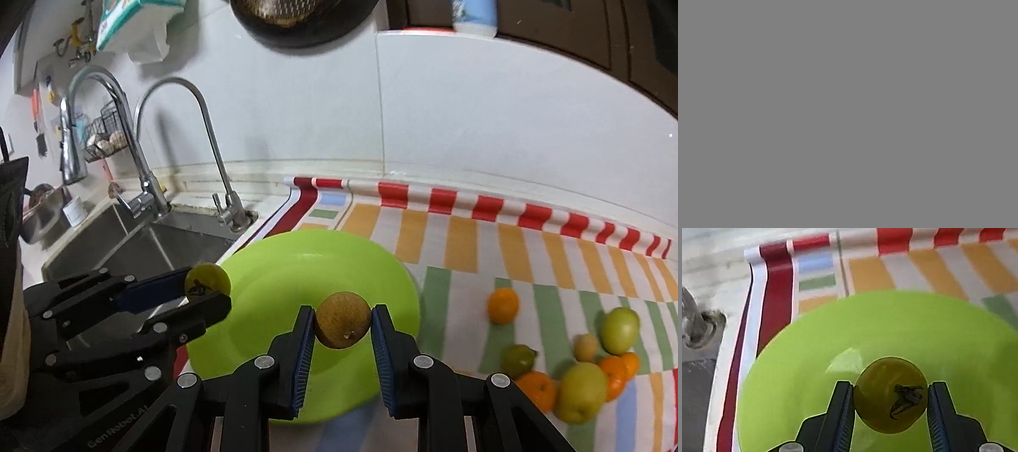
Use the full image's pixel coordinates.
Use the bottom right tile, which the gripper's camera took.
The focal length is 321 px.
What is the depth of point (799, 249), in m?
0.355
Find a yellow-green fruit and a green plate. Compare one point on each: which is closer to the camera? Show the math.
Yellow-green fruit: at (891, 395), depth ≈ 11.1 cm
Green plate: at (800, 371), depth ≈ 23.4 cm
Compare the depths: 11.1 < 23.4
Answer: yellow-green fruit
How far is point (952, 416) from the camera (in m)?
0.096
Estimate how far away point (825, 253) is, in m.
0.369
